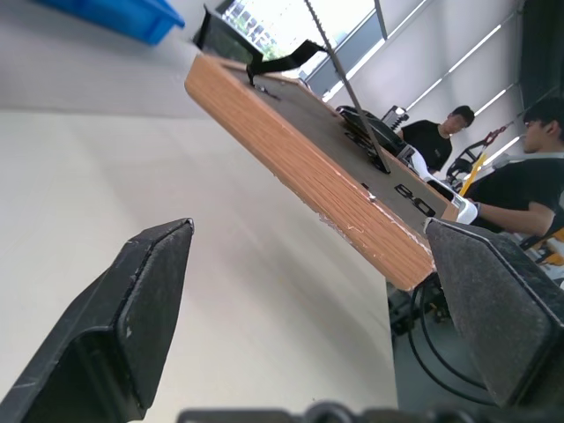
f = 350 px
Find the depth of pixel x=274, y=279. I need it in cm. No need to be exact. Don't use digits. Thirty-four centimetres
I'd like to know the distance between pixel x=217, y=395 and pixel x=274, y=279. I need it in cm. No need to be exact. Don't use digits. Fourteen centimetres
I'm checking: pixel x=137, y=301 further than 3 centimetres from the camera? Yes
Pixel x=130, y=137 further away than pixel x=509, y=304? Yes
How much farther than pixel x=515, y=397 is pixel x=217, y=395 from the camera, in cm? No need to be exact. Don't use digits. Fourteen centimetres
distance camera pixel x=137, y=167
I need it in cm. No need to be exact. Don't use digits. Thirty-one centimetres
